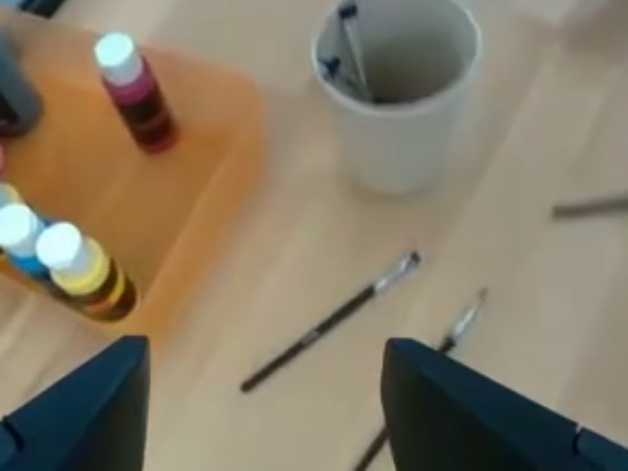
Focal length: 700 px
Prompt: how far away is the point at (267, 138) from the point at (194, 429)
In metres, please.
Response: about 0.211 m

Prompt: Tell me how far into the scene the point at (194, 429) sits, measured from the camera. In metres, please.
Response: about 0.421 m

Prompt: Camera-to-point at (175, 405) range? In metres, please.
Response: about 0.428 m

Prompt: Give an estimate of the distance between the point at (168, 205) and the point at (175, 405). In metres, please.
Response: about 0.144 m

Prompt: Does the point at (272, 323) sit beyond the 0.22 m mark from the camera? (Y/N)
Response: Y

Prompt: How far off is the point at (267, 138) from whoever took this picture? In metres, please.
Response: about 0.505 m

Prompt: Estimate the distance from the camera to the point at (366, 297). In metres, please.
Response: about 0.446 m

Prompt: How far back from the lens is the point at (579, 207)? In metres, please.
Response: about 0.462 m

